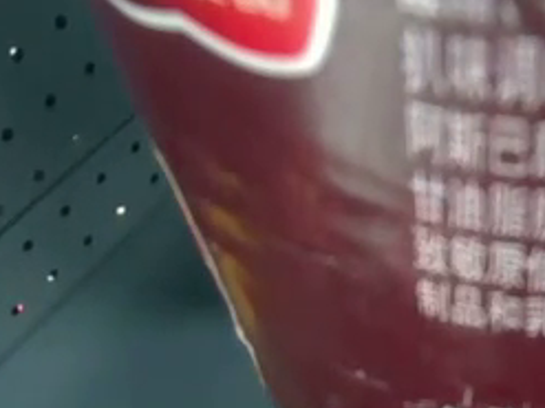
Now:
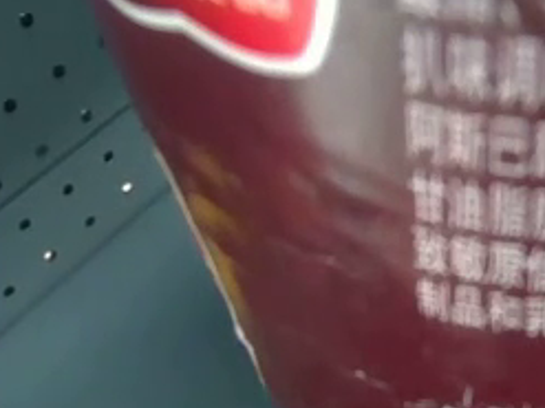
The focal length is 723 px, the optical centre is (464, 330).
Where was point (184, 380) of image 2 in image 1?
out of view
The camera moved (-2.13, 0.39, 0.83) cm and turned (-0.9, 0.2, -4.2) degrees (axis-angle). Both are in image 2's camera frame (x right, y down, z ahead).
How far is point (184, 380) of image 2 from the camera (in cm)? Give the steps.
In image 1: out of view, so can't triangulate
Depth ≈ 32.6 cm
